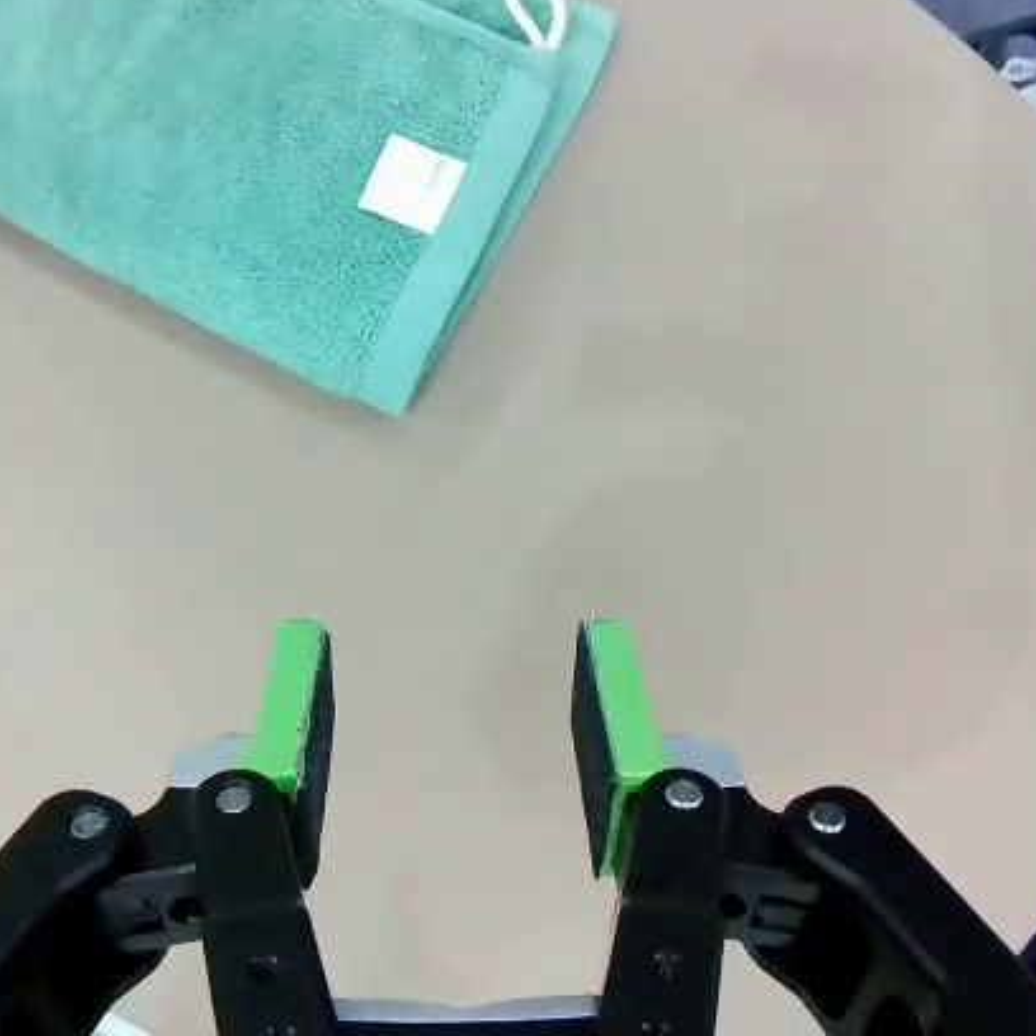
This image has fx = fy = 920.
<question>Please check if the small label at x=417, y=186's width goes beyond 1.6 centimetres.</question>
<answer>yes</answer>
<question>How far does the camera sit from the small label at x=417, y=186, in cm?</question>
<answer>34.3</answer>
